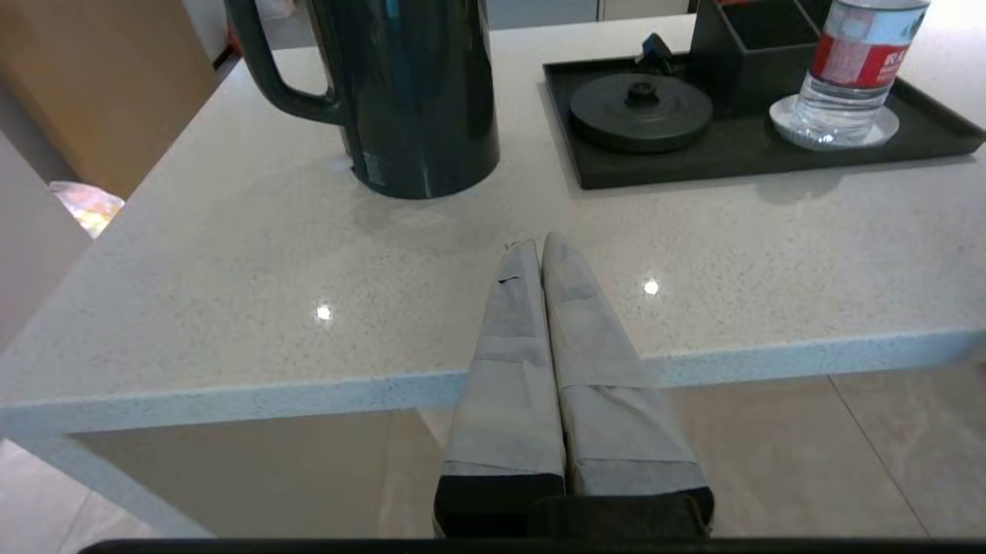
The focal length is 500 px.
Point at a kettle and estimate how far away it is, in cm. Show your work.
Pixel: (416, 93)
Edges: (267, 100), (494, 100)
Span in pixels = 494 - 267 = 227 px
Actual span: about 18.1 cm
Depth = focal length * actual span / span in pixels = 500 * 18.1 / 227 = 39.9 cm
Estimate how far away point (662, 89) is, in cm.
52.4
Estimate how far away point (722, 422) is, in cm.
119.4
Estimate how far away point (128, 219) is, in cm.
46.4
